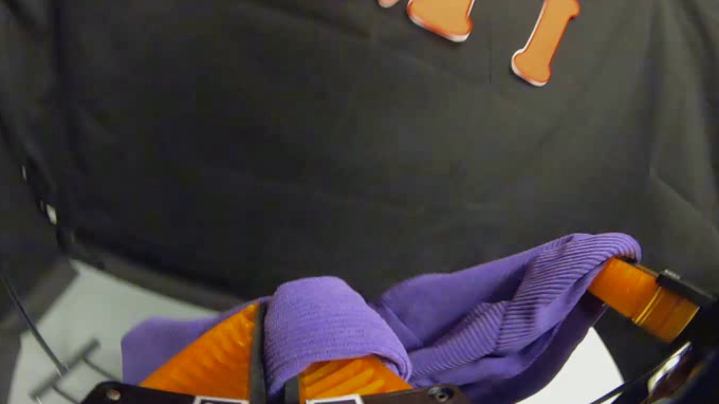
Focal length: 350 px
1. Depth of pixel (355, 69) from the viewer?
53.8 cm, roughly.
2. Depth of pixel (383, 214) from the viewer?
79.8 cm, roughly.
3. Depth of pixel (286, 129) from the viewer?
59.7 cm, roughly.
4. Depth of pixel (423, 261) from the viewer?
93.1 cm, roughly.
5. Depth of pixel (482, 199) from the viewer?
78.3 cm, roughly.
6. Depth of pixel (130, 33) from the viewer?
41.5 cm, roughly.
